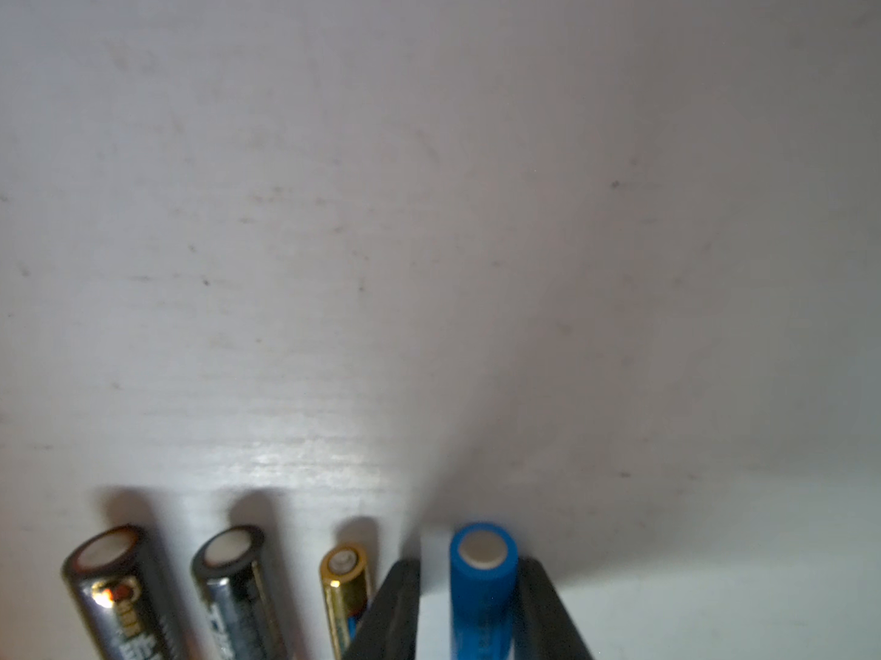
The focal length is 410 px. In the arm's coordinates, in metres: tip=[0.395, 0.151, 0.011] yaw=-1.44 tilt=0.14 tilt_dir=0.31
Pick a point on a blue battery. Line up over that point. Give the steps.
Blue battery: pixel (481, 611)
Where the gripper would land: (459, 583)
Gap right in the image ~ 0.005 m
Gap up in the image ~ 0.005 m (measured parallel to the ground, though from here the point appears below the landing spot)
Image right, in the arm's axes = (cos(yaw), sin(yaw)) = (cos(-1.44), sin(-1.44)) = (0.130, -0.991)
Image up, in the arm's axes = (-sin(yaw), cos(yaw)) = (0.991, 0.130)
Move = gap right * image right + gap up * image up = 0.005 * (0.130, -0.991) + 0.005 * (0.991, 0.130) = (0.006, -0.004) m
Target = tip + move = (0.395, 0.151) + (0.006, -0.004) = (0.401, 0.147) m
Distance to move = sqrt(0.006**2 + (-0.004)**2) = 0.007 m
Lined up already (within 0.02 m)? 0.007 < 0.02, so yes
